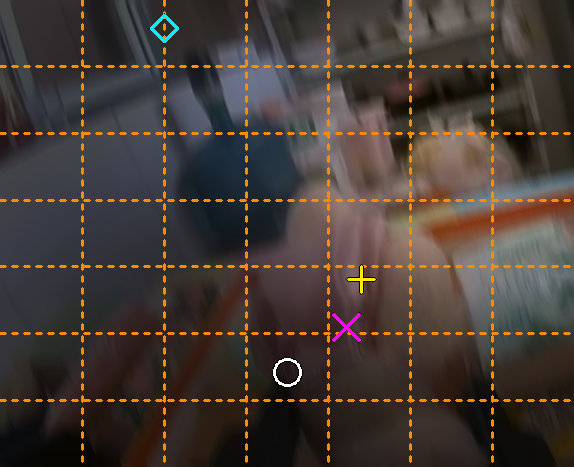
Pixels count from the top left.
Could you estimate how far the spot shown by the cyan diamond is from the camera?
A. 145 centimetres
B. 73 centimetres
A. 145 centimetres
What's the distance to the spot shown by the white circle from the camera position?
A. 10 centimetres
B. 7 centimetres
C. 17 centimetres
A. 10 centimetres
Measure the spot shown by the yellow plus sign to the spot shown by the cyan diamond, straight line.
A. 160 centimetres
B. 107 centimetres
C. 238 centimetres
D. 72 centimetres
A. 160 centimetres
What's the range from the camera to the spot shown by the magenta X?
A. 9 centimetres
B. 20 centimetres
A. 9 centimetres
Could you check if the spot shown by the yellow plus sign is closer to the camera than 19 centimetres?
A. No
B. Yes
B. Yes
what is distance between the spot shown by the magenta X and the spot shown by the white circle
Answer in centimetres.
2 centimetres
